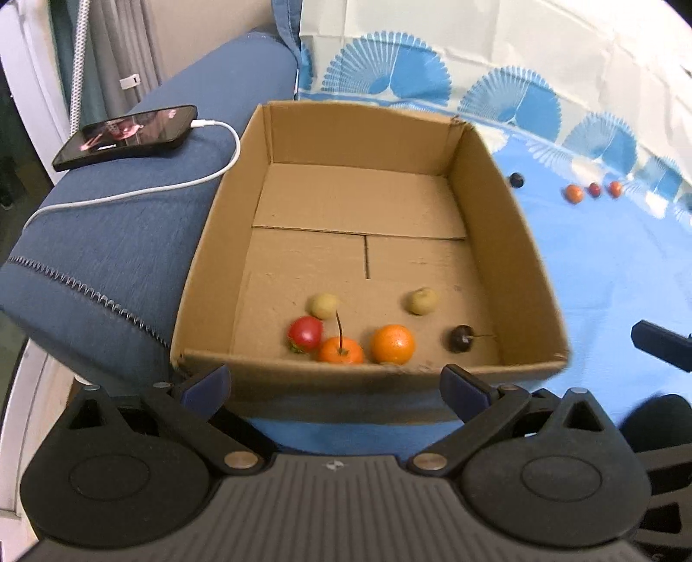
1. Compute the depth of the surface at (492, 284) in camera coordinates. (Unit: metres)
0.321 metres
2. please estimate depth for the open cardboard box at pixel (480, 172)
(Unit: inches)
13.8 inches
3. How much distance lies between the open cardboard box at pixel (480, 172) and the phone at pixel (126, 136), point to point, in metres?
0.399 metres
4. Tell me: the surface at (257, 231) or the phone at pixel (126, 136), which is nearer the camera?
the phone at pixel (126, 136)
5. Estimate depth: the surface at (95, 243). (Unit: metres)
0.189 metres
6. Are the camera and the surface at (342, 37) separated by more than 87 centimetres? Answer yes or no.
no
